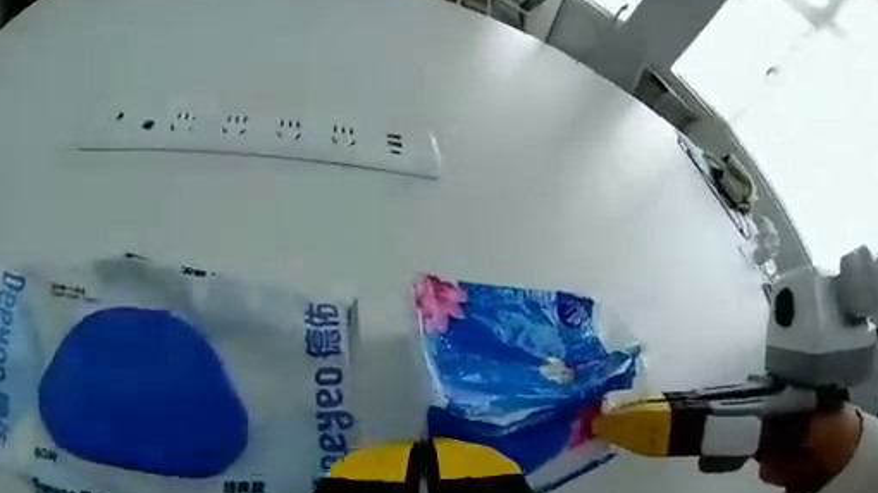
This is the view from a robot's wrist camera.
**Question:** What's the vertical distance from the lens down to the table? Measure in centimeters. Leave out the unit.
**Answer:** 17.2

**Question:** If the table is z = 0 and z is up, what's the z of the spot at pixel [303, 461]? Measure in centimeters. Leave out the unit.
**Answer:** 1.5

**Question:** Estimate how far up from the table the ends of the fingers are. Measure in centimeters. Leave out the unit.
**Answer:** 4.9

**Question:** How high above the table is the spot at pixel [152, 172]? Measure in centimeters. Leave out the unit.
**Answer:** 0.0

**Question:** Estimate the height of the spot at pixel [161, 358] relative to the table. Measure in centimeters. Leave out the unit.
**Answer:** 1.6

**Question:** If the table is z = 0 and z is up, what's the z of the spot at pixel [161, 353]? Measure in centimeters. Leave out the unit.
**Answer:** 1.6

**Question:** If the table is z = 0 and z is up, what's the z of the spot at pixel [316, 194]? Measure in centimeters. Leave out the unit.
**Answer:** 0.0

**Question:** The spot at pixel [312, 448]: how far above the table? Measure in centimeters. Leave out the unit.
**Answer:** 1.6

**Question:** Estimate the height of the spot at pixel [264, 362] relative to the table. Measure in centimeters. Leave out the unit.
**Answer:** 1.7

